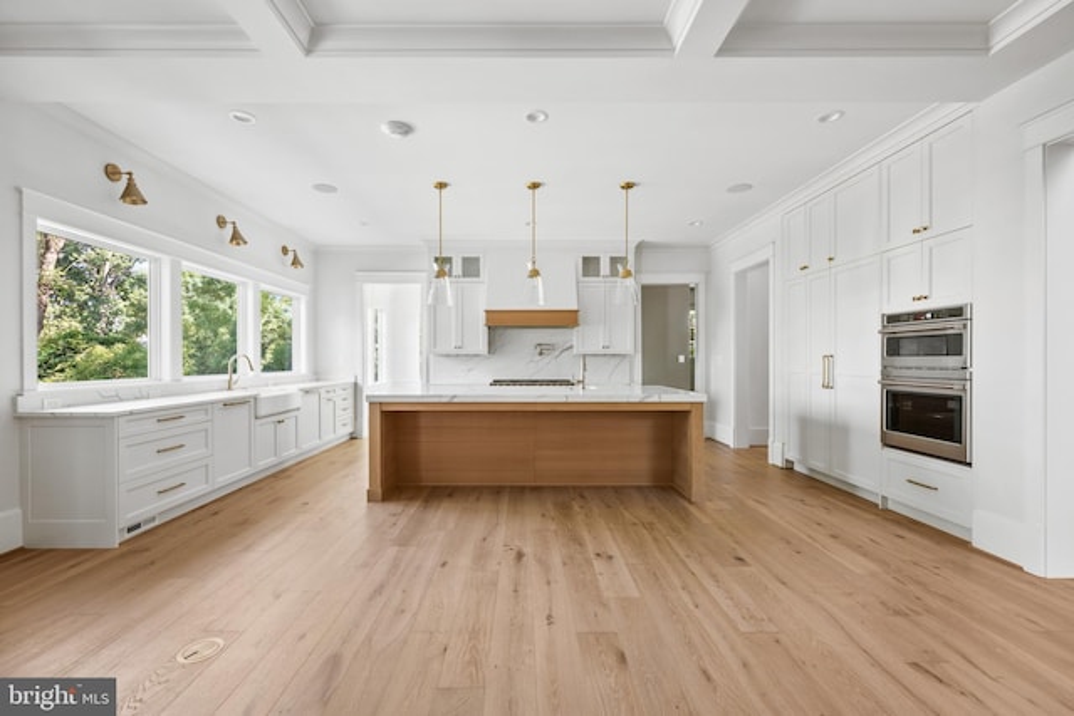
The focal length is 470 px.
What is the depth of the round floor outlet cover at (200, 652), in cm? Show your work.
Edge pixels: (175, 660), (224, 640)
Actual span ≈ 19.1 cm
Span in the image = √((224 − 175)² + (660 − 640)²) = 53 px
Depth = focal length × actual span / span in the image = 470 × 19.1 / 53 = 169.4 cm
